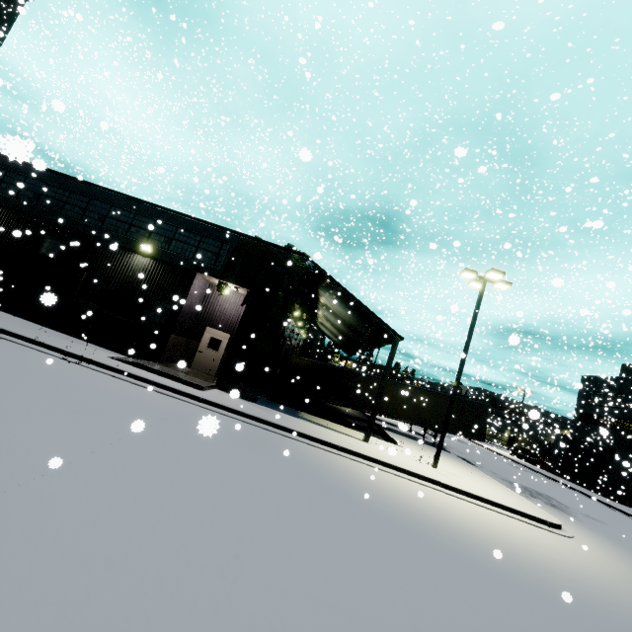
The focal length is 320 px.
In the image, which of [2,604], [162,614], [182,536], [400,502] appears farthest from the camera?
[400,502]

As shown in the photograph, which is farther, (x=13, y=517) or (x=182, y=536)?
(x=182, y=536)

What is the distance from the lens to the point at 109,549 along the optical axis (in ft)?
12.2

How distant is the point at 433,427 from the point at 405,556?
18.7m

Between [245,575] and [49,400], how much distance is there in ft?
21.7

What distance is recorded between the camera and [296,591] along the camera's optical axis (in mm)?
4113

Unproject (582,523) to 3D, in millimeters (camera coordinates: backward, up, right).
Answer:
(-15414, -10140, 12982)

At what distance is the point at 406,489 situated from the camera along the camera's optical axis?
10664mm

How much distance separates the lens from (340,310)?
20750mm

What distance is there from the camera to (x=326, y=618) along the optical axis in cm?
383

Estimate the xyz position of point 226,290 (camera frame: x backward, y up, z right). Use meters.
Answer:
(-16.91, 1.35, -4.78)

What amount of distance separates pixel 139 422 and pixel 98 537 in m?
1.67

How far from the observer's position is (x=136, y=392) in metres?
10.9

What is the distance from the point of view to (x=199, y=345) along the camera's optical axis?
18.0 m

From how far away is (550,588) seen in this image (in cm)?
695

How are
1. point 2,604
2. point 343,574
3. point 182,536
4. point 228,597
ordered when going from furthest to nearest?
point 343,574, point 182,536, point 228,597, point 2,604

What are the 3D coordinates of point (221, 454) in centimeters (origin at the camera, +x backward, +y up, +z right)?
(-793, -348, -237)

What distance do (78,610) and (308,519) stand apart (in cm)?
401

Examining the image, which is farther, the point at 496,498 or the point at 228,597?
the point at 496,498

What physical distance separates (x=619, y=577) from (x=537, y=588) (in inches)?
212

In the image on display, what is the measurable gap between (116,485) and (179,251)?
1390cm

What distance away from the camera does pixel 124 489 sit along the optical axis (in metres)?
5.03

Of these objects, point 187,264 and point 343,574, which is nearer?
point 343,574
